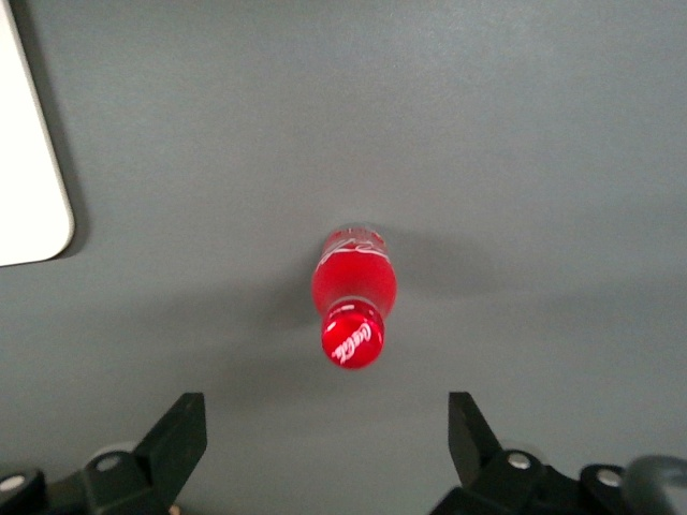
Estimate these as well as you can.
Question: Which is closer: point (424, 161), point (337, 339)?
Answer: point (337, 339)

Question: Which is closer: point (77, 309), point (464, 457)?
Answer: point (464, 457)

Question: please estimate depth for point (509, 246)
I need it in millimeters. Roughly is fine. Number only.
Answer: 343

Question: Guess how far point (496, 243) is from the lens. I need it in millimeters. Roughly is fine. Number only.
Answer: 343

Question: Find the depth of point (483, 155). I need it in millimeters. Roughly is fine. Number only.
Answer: 327

